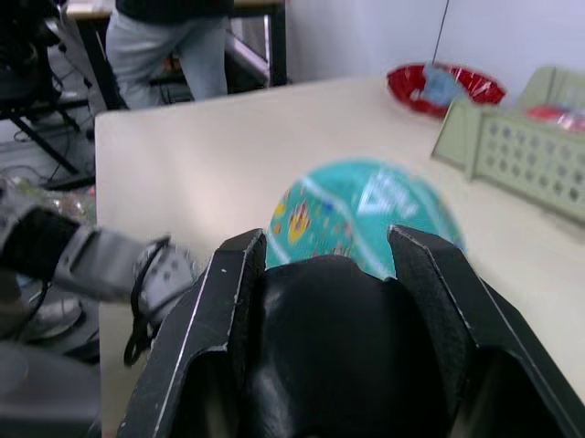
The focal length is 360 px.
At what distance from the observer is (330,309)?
7.1 cm

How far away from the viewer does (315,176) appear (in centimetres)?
29.8

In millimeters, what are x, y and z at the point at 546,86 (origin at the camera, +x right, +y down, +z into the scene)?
(445, -225, 603)

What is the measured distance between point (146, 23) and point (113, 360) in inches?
43.96

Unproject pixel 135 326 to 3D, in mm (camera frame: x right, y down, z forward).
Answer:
(-128, 91, 288)

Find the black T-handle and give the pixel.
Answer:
(346, 365)

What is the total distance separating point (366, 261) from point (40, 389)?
1.407 feet

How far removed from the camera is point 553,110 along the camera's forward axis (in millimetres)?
579

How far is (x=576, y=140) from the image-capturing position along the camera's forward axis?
0.41 meters

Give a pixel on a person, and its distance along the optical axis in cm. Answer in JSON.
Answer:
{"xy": [174, 36], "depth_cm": 117.8}

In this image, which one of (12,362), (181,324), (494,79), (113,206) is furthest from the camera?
(494,79)

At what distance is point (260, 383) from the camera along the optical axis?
0.209 feet

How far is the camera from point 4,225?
0.28 metres

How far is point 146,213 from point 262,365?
0.47m

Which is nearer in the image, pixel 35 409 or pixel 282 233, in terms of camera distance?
pixel 282 233

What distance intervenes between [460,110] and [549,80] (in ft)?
0.78

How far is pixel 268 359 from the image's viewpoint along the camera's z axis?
6.5 cm

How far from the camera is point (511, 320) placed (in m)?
0.06

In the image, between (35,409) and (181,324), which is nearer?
(181,324)
